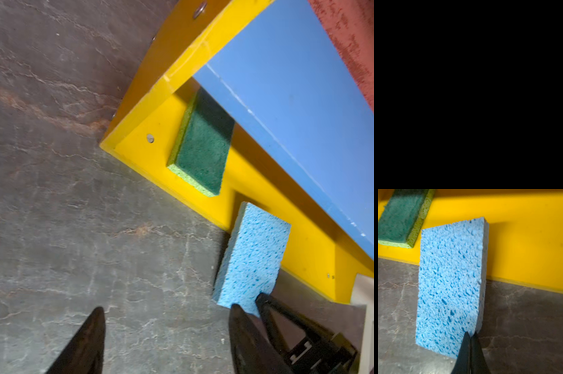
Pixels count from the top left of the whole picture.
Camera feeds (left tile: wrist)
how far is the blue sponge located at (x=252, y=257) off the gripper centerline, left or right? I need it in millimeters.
Right: 109 mm

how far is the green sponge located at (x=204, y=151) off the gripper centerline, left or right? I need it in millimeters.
Right: 47 mm

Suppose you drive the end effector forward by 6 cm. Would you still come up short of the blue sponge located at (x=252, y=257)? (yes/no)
Yes

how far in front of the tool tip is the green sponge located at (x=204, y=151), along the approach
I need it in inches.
7.9 in

